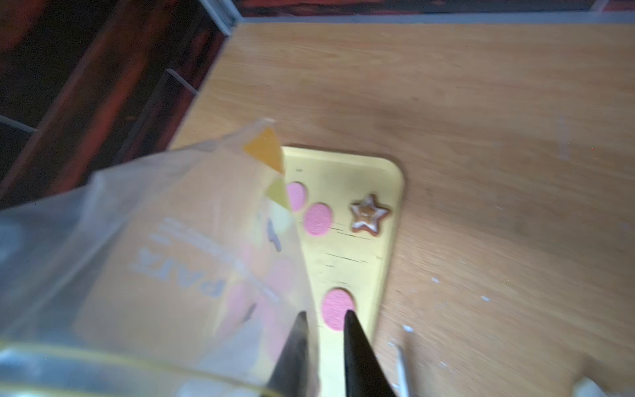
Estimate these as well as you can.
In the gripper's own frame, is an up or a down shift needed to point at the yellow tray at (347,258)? For pointing at the yellow tray at (347,258), the required vertical shift in the end effector's frame is down.
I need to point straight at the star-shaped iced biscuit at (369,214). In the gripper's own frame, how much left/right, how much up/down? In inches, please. Aligning the claw with the star-shaped iced biscuit at (369,214) in the gripper's own frame takes 2.3in to the right and 2.2in down.
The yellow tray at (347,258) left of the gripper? no
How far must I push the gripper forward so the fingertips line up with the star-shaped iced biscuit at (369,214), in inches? About 7.1in.
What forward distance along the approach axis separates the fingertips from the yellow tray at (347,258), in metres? About 0.155m along the axis.
